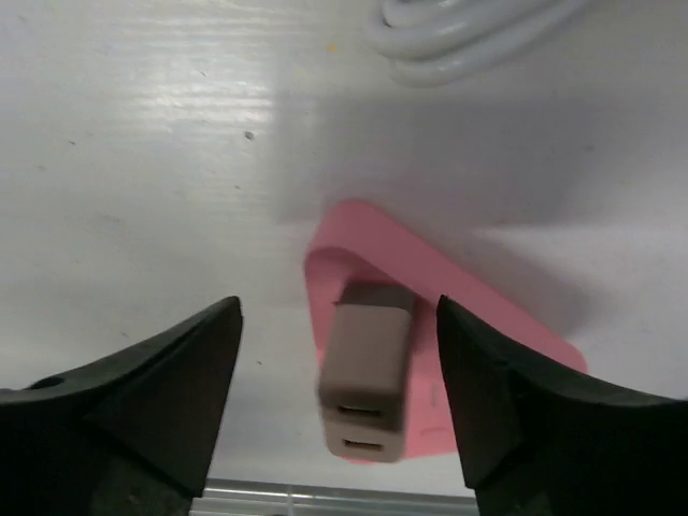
(1) Give your best guess for how wide the beige plug block is. Roughly is fine.
Solution: 26 millimetres
(2) What size is the beige plug block along its longest edge? Roughly is fine.
Solution: 58 millimetres
(3) Say the depth of the beige plug block. Roughly is fine.
Solution: 124 millimetres
